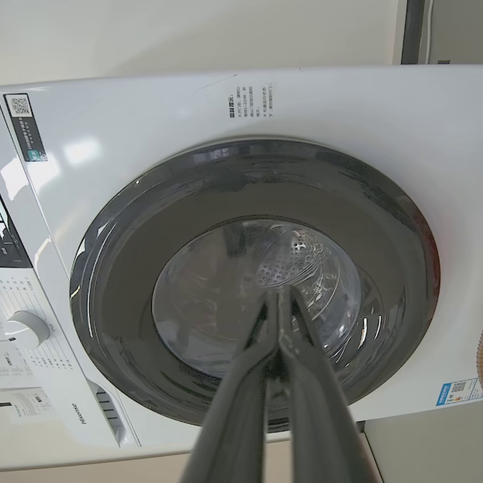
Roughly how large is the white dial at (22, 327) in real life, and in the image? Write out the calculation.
True size: about 5.5 cm
Edge pixels: (11, 316), (39, 344)
Size in the image = sqrt((39 - 11)^2 + (344 - 316)^2) = 40 px
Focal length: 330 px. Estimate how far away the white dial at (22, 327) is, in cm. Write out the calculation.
Distance = focal length * true size / size in the image = 330 * 5.5 / 40 = 45.4 cm
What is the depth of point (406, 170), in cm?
37.5
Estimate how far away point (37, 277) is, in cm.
43.6
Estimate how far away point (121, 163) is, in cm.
35.8
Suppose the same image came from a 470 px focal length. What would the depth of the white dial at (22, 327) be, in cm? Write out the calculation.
Distance = focal length * true size / size in the image = 470 * 5.5 / 40 = 64.6 cm
